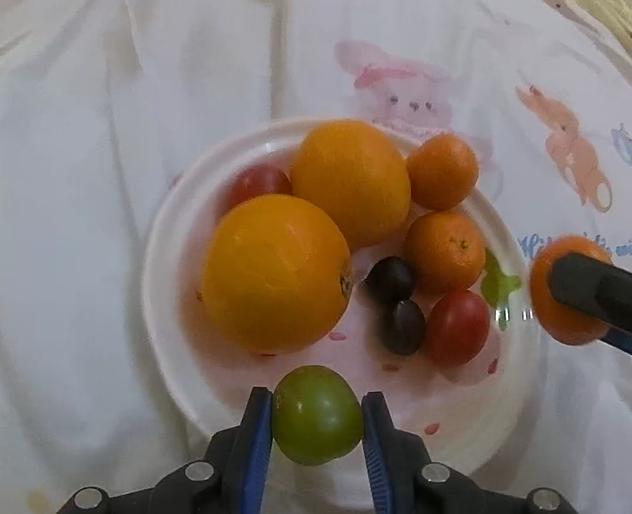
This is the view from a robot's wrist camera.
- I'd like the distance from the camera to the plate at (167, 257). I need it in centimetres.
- 15.0 cm
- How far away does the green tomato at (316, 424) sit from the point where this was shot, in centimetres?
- 10.1 cm
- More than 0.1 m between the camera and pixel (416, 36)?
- yes
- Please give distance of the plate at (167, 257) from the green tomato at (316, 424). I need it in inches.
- 3.7 in
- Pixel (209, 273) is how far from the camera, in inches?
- 5.1 in
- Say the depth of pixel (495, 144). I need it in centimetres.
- 25.0 cm
